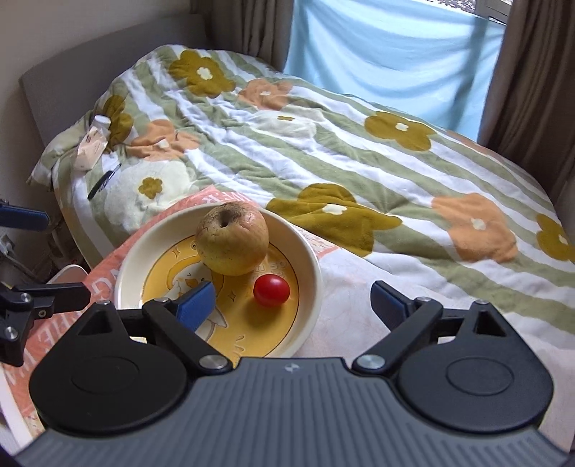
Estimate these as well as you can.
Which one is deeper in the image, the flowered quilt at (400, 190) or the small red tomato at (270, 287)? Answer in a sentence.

The flowered quilt is the more distant one.

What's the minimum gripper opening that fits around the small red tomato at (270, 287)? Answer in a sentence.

I'd say 3.3 centimetres.

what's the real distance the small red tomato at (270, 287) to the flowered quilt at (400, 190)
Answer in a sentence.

The distance is about 56.3 centimetres.

